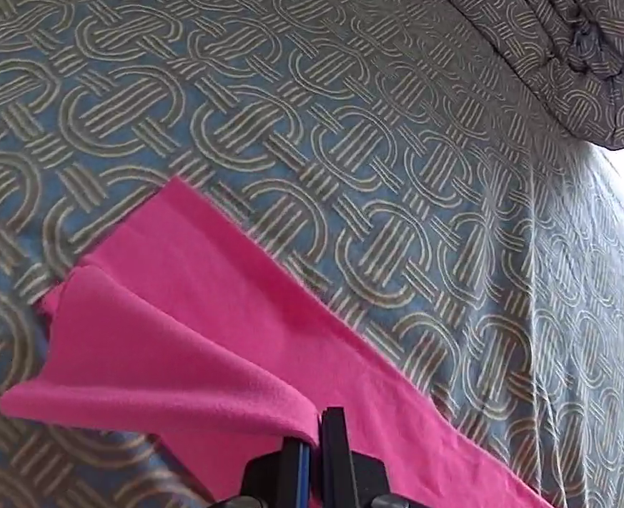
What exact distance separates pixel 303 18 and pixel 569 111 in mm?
428

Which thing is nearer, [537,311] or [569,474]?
[569,474]

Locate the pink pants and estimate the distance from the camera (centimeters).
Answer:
(219, 317), 22.0 centimeters

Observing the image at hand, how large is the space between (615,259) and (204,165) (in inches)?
20.60

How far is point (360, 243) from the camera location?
29.3 centimetres

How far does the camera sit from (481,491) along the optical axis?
24.5 centimetres

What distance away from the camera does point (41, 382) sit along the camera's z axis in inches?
6.00

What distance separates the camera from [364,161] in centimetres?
32.7

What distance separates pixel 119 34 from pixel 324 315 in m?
0.253

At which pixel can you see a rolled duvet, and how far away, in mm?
(533, 2), 539 mm

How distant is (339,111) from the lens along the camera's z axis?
0.340 meters

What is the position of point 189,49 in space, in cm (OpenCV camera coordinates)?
(-9.1, -15.7, 29.9)

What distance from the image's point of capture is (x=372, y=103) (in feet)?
1.192

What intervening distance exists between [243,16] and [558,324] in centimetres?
40.4

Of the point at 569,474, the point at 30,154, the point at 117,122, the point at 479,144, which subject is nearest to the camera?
the point at 30,154

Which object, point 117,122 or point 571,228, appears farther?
point 571,228

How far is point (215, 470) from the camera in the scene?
0.179 meters

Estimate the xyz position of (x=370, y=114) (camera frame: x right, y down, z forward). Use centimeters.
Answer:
(4.8, -11.9, 35.5)

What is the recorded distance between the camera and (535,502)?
10.34 inches
